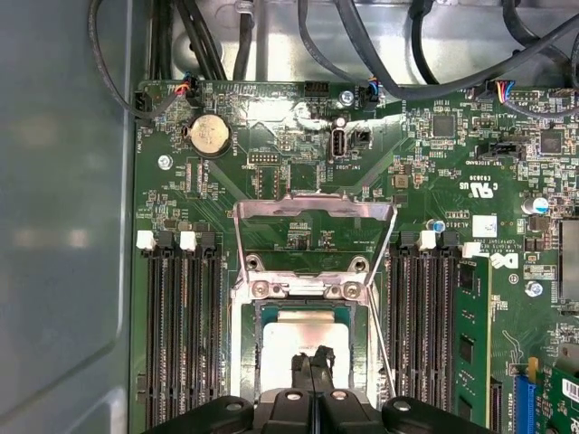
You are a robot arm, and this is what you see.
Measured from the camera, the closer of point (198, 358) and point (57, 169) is point (57, 169).
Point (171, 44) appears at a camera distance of 20.6 cm.
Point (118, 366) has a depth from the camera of 17.8 cm.
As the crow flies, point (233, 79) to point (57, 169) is 10.9 cm.
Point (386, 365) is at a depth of 18.5 cm.
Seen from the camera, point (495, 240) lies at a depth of 18.9 cm.
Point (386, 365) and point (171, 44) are 21.5 cm apart.
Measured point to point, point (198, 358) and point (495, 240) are 16.8 cm apart.
